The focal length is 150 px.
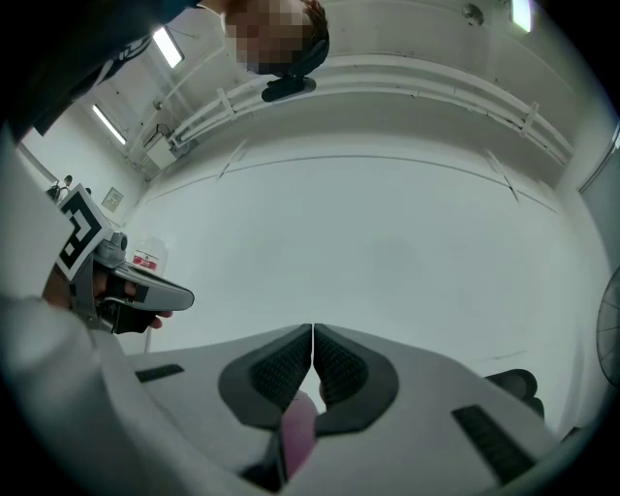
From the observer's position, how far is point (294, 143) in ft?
3.819

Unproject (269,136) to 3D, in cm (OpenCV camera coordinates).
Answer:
(-49.8, -133.9, 138.4)

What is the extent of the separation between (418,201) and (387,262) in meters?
0.380

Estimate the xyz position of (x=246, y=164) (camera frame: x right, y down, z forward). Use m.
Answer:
(-0.605, -0.802, 1.143)

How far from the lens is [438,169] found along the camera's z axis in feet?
2.231

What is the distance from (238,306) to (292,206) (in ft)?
1.876

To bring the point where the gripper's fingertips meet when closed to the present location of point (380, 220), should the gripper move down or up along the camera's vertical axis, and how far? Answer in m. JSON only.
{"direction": "up", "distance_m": 0.199}

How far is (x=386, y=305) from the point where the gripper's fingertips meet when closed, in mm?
479

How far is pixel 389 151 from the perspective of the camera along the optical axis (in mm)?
820

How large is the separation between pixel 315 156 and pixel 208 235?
92.8cm

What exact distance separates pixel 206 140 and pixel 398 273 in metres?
3.608

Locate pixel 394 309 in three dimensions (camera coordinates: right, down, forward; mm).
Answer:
(292, 205, 464)

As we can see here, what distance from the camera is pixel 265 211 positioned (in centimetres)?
80.8

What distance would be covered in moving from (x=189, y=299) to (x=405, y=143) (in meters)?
1.479

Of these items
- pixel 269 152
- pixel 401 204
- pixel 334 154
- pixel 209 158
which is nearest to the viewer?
pixel 401 204

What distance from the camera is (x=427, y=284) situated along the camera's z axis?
466mm

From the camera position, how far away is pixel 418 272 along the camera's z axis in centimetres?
49.3

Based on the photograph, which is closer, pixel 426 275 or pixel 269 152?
pixel 426 275

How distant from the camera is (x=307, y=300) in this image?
1.810 ft

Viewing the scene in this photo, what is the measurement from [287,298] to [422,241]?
62.0 cm

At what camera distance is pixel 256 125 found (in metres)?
1.670

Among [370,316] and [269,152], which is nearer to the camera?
[370,316]

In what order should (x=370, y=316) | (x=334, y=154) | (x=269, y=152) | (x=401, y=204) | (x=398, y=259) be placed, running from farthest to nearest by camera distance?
(x=269, y=152) → (x=334, y=154) → (x=401, y=204) → (x=398, y=259) → (x=370, y=316)

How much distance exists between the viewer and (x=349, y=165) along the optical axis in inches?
32.65

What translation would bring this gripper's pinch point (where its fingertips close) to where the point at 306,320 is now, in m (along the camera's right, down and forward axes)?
(-0.018, 0.203, 0.415)

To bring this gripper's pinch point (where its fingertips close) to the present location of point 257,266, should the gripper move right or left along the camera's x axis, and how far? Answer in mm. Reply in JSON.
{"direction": "left", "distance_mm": 259}
